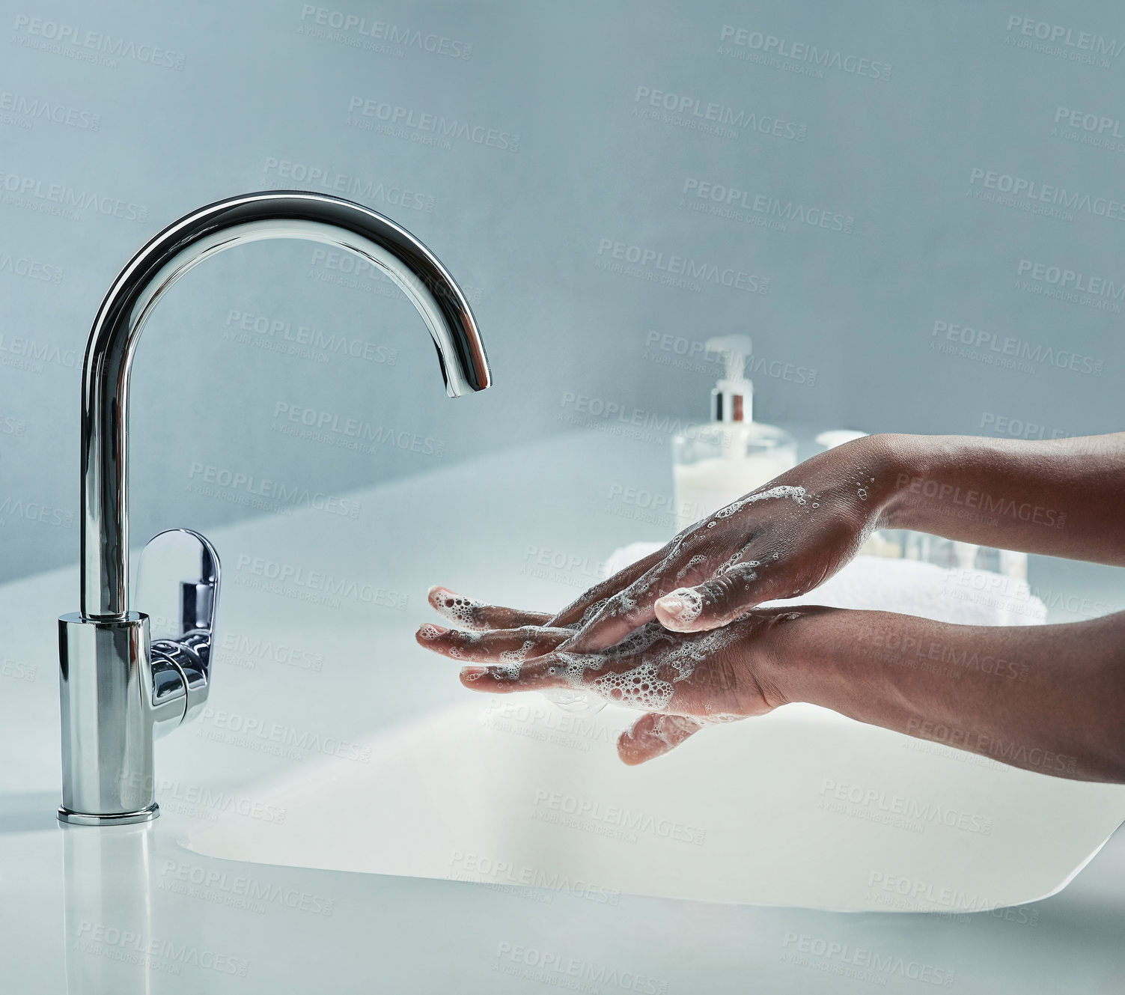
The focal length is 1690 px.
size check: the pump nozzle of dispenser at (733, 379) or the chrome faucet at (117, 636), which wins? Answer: The chrome faucet, I'd say.
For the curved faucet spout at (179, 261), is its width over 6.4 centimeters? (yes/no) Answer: Yes.
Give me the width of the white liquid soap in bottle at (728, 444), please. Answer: That'd be about 8.7 centimeters.
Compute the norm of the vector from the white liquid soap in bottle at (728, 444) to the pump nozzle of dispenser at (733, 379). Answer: The distance is about 4.7 centimeters.
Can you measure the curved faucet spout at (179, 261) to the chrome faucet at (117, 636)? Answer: About 15.6 centimeters.
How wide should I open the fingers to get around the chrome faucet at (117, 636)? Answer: 16.6 centimeters or so.
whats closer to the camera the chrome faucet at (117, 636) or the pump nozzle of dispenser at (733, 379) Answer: The chrome faucet is in front.
